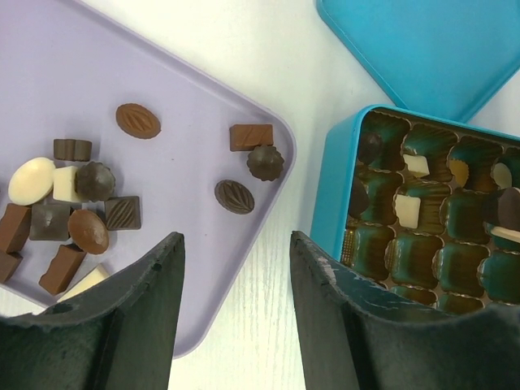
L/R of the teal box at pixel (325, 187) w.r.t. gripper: right
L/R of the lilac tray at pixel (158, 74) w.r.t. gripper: left
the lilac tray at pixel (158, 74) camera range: 29.3 cm
